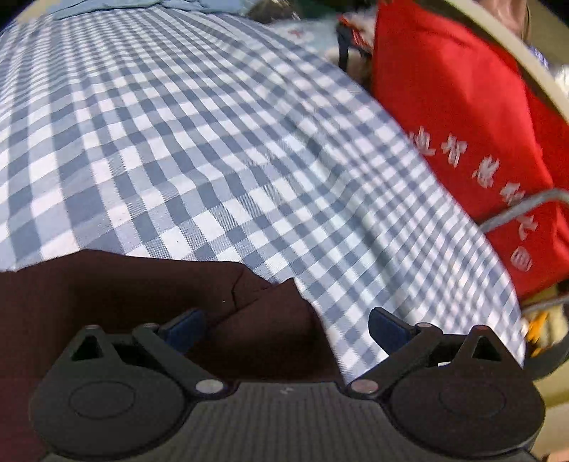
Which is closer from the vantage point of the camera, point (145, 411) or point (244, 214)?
point (145, 411)

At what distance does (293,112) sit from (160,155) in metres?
0.19

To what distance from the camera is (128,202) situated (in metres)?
0.18

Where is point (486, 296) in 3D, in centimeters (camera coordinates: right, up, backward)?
(31.2, -7.7, -32.1)

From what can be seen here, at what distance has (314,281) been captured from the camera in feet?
0.70

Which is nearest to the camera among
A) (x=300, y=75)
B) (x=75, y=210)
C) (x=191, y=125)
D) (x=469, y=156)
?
(x=75, y=210)

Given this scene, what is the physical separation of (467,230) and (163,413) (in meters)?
0.47

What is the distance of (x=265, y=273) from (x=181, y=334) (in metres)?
0.10

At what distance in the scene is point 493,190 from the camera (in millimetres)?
333

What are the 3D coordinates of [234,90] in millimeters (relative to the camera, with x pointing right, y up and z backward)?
(-70, 208, -300)

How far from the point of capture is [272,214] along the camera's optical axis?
228mm

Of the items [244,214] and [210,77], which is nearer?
[244,214]

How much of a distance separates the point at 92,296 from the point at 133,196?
0.09 metres

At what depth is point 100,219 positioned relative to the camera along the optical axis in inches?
6.37

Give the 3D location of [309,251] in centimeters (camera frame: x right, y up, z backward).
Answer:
(1.9, -0.4, -22.5)

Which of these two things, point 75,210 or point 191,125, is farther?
point 191,125

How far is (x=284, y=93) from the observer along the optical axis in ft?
1.09

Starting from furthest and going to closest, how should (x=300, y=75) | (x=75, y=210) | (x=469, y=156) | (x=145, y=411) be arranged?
1. (x=300, y=75)
2. (x=469, y=156)
3. (x=75, y=210)
4. (x=145, y=411)

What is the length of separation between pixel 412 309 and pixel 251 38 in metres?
0.55

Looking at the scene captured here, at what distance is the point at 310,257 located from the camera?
0.22 m

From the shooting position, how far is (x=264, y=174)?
24.7 centimetres

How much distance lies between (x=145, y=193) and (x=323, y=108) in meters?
0.29

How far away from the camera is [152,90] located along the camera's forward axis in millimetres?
245
